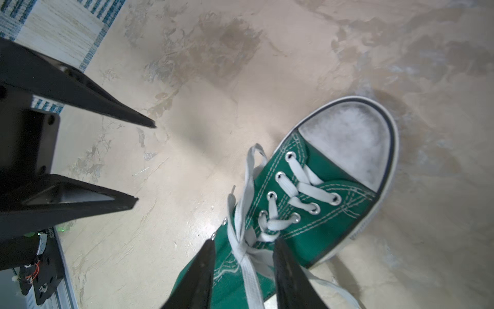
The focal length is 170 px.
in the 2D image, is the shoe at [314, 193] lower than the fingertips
no
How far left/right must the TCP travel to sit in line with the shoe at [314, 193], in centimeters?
right 5.5
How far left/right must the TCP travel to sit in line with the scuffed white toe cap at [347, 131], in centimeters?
right 7.9
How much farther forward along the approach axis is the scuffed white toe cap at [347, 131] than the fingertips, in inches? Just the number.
2.4
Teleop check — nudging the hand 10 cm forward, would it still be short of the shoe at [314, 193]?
no
